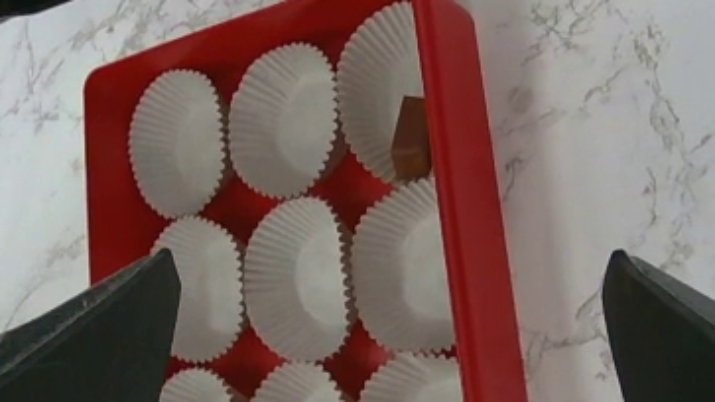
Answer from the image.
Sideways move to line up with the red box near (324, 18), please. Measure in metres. left by 0.031m
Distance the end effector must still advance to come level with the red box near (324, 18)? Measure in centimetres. roughly 21.6cm
